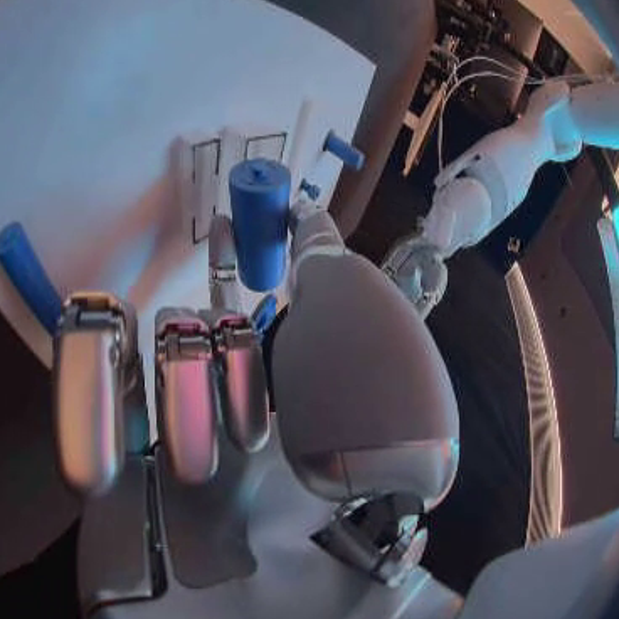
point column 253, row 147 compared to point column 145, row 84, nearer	point column 145, row 84
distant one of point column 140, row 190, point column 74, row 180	point column 140, row 190
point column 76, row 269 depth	7.3cm
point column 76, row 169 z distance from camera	5.3cm
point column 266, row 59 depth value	10.6cm
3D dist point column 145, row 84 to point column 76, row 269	8.1cm
